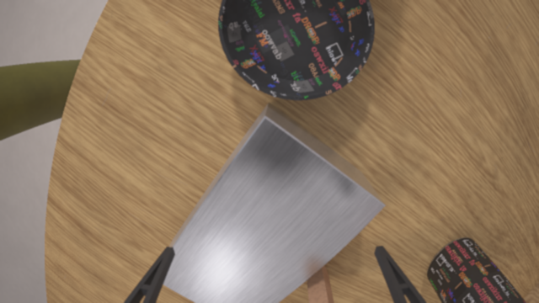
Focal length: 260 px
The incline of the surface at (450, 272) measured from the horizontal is 90 deg.
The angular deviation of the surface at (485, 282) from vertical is 0 deg.
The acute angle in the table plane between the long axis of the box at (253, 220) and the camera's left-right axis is 54 deg.
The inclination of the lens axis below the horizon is 71 deg.
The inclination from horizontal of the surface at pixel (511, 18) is 0 deg.
